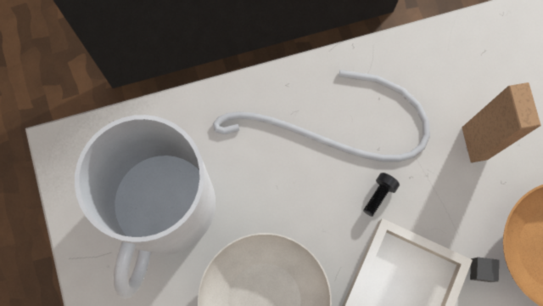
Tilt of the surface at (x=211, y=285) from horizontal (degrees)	51
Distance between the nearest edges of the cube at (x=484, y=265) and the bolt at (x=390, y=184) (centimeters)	8.2
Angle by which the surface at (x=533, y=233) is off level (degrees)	0
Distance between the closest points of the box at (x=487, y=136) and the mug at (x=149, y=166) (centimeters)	21.8
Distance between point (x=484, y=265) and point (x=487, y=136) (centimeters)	10.2
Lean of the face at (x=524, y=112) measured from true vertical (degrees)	90
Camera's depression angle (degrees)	76
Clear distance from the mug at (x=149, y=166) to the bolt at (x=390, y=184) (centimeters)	12.1
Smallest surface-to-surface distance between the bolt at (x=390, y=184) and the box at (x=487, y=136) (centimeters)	6.7
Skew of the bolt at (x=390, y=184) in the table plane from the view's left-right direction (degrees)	56
